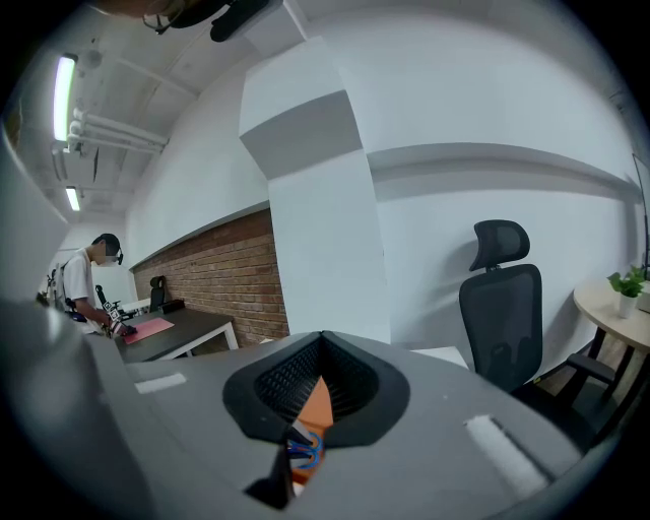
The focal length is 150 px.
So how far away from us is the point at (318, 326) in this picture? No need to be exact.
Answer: 59 cm.
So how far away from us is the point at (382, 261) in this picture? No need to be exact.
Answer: 49 cm.
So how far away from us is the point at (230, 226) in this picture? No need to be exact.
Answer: 95 cm.
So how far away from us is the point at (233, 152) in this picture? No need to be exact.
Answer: 72 cm.
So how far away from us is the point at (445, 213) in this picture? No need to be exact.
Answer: 55 cm.
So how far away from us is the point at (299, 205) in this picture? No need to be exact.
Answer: 56 cm.
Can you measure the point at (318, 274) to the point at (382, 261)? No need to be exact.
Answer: 23 cm.
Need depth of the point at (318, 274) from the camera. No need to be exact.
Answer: 57 cm.
